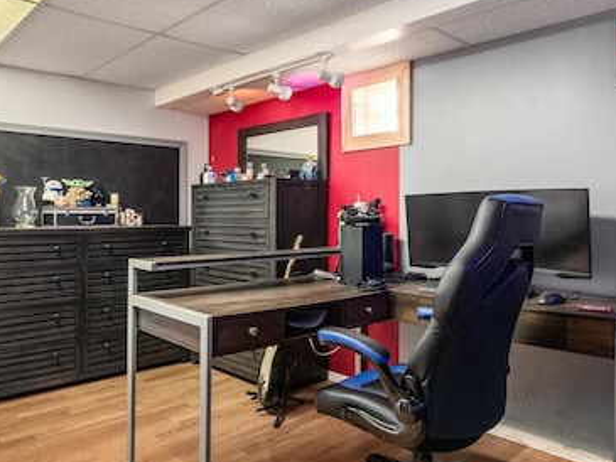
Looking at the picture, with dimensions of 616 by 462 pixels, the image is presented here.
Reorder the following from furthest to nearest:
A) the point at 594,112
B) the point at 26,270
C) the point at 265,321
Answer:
the point at 26,270, the point at 594,112, the point at 265,321

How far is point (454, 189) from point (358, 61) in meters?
0.99

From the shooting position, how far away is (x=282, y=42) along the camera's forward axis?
3.32 m

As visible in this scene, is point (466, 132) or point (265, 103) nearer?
point (466, 132)

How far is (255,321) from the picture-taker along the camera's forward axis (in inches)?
81.6

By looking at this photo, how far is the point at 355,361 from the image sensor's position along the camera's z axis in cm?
368

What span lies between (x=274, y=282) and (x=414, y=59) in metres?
1.65

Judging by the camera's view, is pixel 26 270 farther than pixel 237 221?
No

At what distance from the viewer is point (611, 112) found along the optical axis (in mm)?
2669

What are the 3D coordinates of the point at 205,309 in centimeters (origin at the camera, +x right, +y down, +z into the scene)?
(-41, 31, 205)

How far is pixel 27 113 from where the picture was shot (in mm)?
3787

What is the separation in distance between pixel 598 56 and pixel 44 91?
140 inches

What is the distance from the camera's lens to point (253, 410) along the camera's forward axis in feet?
10.6

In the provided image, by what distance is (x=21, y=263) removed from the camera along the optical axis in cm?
333

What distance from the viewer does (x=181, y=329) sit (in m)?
2.04

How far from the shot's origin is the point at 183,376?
12.7 ft

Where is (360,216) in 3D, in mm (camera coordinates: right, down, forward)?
(261, -71, 2757)

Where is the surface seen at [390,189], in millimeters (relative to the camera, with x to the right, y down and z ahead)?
(531, -266, 3539)

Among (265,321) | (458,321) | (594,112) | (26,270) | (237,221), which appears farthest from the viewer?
(237,221)

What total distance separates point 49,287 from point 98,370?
2.33 ft

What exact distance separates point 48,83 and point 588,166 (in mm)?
3609

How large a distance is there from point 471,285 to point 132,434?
1666mm
